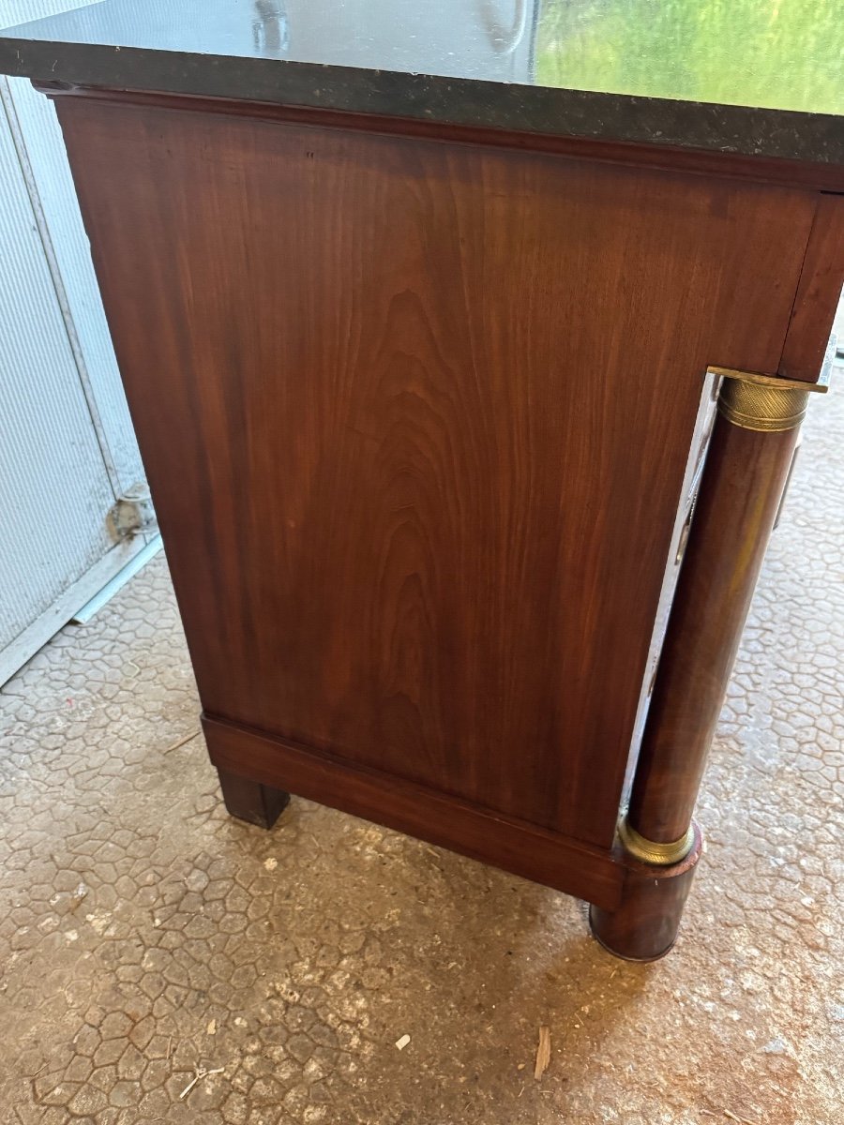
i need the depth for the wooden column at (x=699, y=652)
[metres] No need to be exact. 1.3
